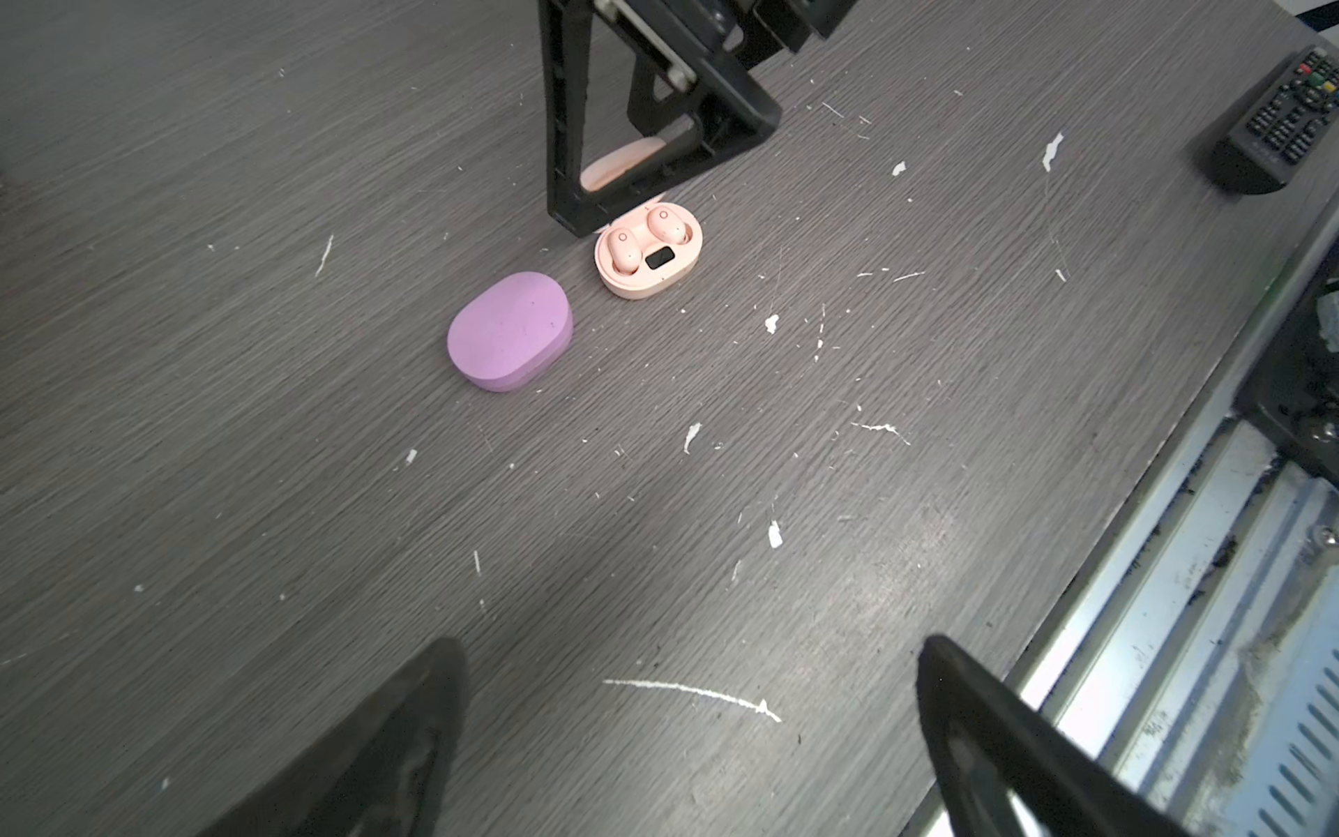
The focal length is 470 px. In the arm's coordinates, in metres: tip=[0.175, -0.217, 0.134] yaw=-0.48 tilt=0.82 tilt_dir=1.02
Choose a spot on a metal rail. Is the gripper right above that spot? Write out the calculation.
Metal rail: pixel (1194, 651)
Where the gripper would land: (663, 620)
Gap right in the image ≈ 0.257 m
Gap up in the image ≈ -0.017 m
Image right, in the arm's axes = (cos(yaw), sin(yaw)) = (cos(-0.48), sin(-0.48)) = (0.887, -0.462)
Image up, in the arm's axes = (-sin(yaw), cos(yaw)) = (0.462, 0.887)
Move = gap right × image right + gap up × image up = 0.257 × (0.887, -0.462) + (-0.017) × (0.462, 0.887) = (0.220, -0.134) m
Target = tip + move = (0.175, -0.217) + (0.220, -0.134) = (0.395, -0.351) m
Length of the move = √(0.220² + (-0.134)²) = 0.258 m
Lined up (within 0.02 m)? 0.258 ≥ 0.02, so no
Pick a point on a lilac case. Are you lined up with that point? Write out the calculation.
Lilac case: pixel (509, 332)
Where the gripper would land: (663, 620)
Gap right in the image ≈ -0.074 m
Gap up in the image ≈ 0.118 m
Image right, in the arm's axes = (cos(yaw), sin(yaw)) = (cos(-0.48), sin(-0.48)) = (0.887, -0.462)
Image up, in the arm's axes = (-sin(yaw), cos(yaw)) = (0.462, 0.887)
Move = gap right × image right + gap up × image up = -0.074 × (0.887, -0.462) + 0.118 × (0.462, 0.887) = (-0.011, 0.139) m
Target = tip + move = (0.175, -0.217) + (-0.011, 0.139) = (0.164, -0.078) m
Length of the move = √((-0.011)² + 0.139²) = 0.139 m
Lined up (within 0.02 m)? 0.139 ≥ 0.02, so no
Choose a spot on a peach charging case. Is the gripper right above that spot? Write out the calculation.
Peach charging case: pixel (649, 279)
Where the gripper would land: (663, 620)
Gap right in the image ≈ -0.010 m
Gap up in the image ≈ 0.153 m
Image right, in the arm's axes = (cos(yaw), sin(yaw)) = (cos(-0.48), sin(-0.48)) = (0.887, -0.462)
Image up, in the arm's axes = (-sin(yaw), cos(yaw)) = (0.462, 0.887)
Move = gap right × image right + gap up × image up = -0.010 × (0.887, -0.462) + 0.153 × (0.462, 0.887) = (0.062, 0.140) m
Target = tip + move = (0.175, -0.217) + (0.062, 0.140) = (0.237, -0.077) m
Length of the move = √(0.062² + 0.140²) = 0.153 m
Lined up (within 0.02 m)? 0.153 ≥ 0.02, so no
